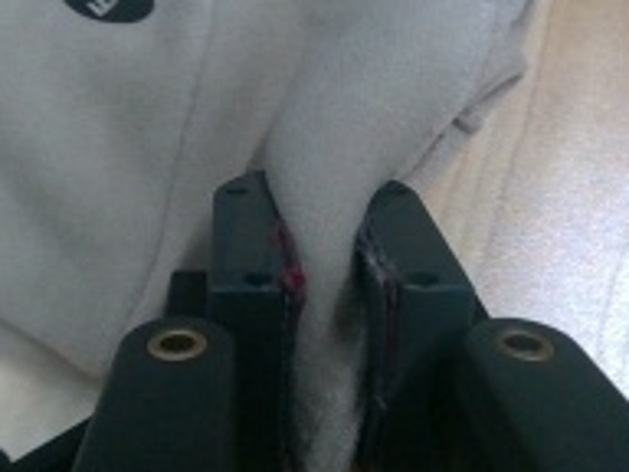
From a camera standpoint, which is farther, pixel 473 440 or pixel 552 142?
pixel 552 142

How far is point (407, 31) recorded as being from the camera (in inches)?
4.72

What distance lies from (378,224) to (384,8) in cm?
5.0

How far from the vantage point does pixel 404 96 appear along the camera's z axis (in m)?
0.112

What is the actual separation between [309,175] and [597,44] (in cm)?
7.8

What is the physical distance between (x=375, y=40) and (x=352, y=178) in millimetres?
31

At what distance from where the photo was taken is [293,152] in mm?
106

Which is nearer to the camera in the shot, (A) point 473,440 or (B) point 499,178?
(A) point 473,440

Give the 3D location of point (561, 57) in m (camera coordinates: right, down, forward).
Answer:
(0.048, -0.036, 0.145)

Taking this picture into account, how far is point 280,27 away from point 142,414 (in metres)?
0.086

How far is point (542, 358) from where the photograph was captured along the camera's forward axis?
0.073 m

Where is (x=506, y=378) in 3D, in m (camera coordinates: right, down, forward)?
(0.018, 0.013, 0.069)

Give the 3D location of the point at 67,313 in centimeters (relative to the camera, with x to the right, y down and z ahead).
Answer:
(-3.8, 1.2, 10.6)

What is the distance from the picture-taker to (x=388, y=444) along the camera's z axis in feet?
0.268

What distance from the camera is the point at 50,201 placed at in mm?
117

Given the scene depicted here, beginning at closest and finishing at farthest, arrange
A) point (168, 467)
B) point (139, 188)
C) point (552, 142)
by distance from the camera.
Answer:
1. point (168, 467)
2. point (139, 188)
3. point (552, 142)

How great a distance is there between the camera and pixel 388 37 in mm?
119

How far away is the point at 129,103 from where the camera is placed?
0.407 feet

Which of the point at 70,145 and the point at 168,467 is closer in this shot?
the point at 168,467

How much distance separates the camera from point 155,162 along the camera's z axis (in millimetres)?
119

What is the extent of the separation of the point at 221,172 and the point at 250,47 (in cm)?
2.5

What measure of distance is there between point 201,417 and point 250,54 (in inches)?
3.16

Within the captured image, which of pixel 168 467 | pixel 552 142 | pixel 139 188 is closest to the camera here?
pixel 168 467
